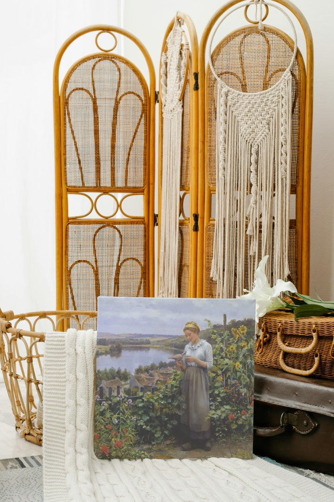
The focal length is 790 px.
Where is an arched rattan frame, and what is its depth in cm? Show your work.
Location: (99, 187)
Opposite edges: (95, 307), (105, 24)
Span in the image = sqrt((105 - 95)**2 + (307 - 24)**2) = 283 px
Actual span ~ 118.2 cm
Depth = focal length * actual span / span in the image = 790 * 118.2 / 283 = 330.0 cm
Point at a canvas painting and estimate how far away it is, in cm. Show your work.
Location: (175, 378)
Opposite edges: (134, 458), (214, 300)
Span in the image = sqrt((214 - 134)**2 + (458 - 300)**2) = 177 px
Actual span ~ 51.8 cm
Depth = focal length * actual span / span in the image = 790 * 51.8 / 177 = 231.2 cm
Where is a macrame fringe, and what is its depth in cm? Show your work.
Location: (170, 161)
Opposite edges: (167, 296), (176, 21)
Span in the image = sqrt((176 - 167)**2 + (296 - 21)**2) = 275 px
Actual span ~ 111.0 cm
Depth = focal length * actual span / span in the image = 790 * 111.0 / 275 = 318.9 cm
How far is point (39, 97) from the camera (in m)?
3.797
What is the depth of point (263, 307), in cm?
249.4
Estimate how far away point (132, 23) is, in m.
4.026
